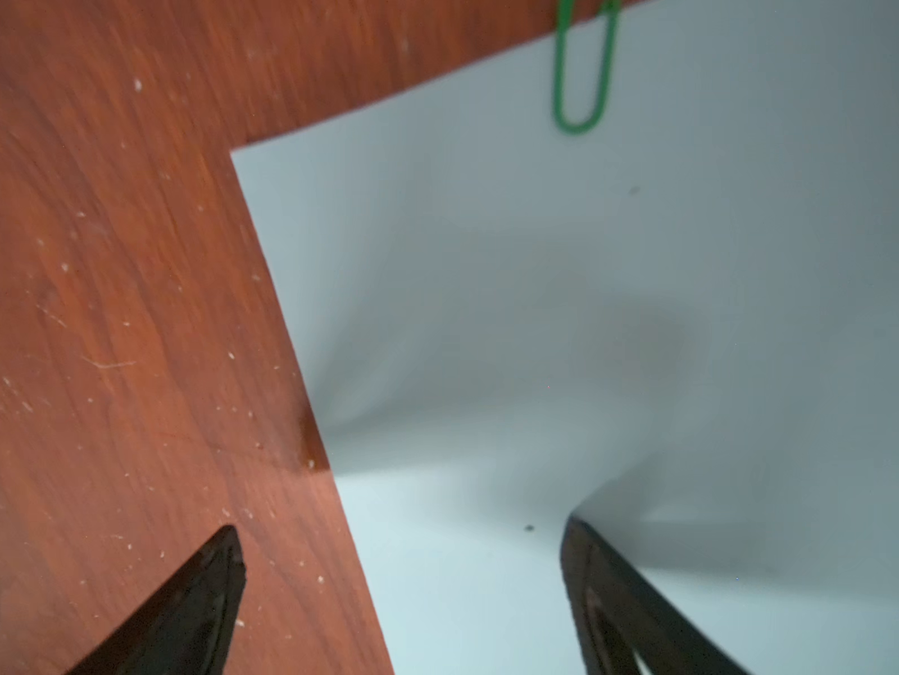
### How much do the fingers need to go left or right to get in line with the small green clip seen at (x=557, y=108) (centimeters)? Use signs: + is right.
2.7

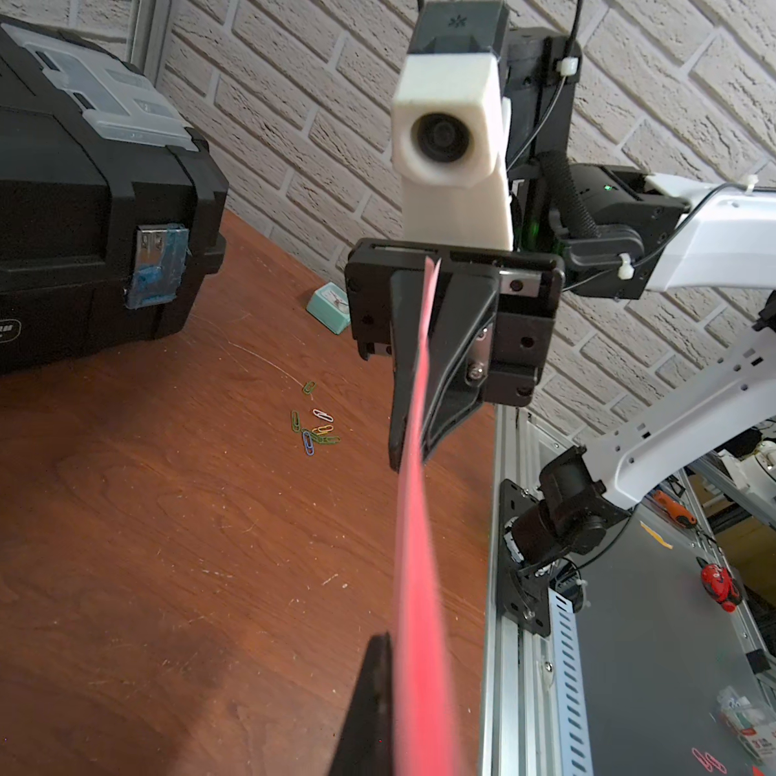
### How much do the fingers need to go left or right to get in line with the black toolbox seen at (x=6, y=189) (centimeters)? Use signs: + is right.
-22.9

